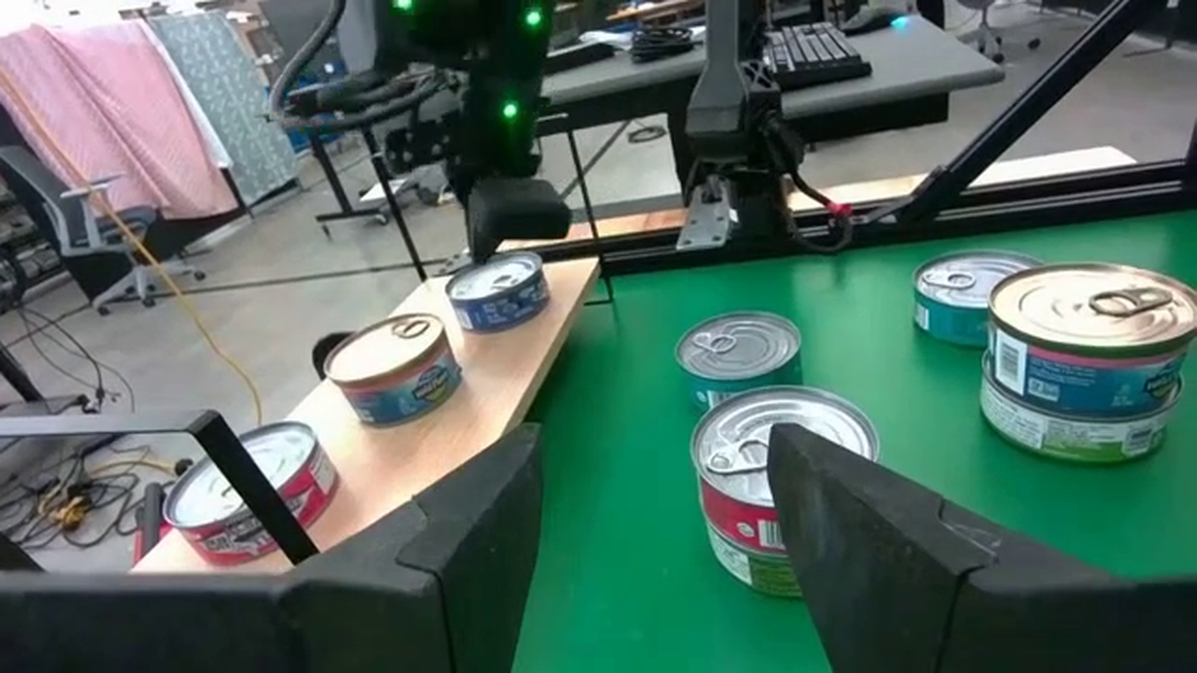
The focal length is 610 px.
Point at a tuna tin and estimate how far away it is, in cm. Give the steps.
Position in the image: (737, 348)
Opposite edges: (687, 369), (799, 338)
Size in pixels = √((799 - 687)² + (369 - 338)²) = 116 px
Real size ≈ 7.8 cm
Distance = focal length × real size / size in pixels = 610 × 7.8 / 116 = 41.0 cm
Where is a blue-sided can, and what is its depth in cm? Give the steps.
Position in the image: (496, 290)
Opposite edges: (454, 312), (542, 275)
Size in pixels = √((542 - 454)² + (312 - 275)²) = 95 px
Real size ≈ 7.8 cm
Distance = focal length × real size / size in pixels = 610 × 7.8 / 95 = 50.1 cm
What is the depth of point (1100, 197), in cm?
50.4
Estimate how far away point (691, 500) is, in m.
0.354
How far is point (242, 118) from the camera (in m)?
4.806
